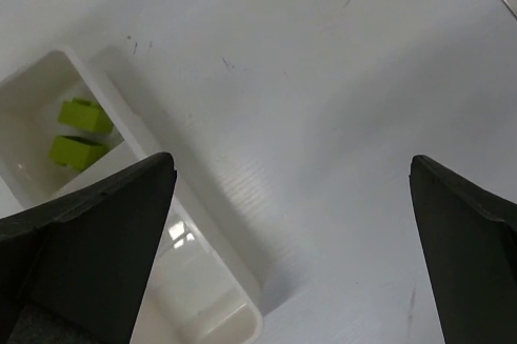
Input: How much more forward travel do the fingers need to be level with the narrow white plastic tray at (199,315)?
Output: 11 millimetres.
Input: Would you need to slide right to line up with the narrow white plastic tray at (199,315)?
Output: No.
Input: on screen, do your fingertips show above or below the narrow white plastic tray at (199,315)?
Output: Above.
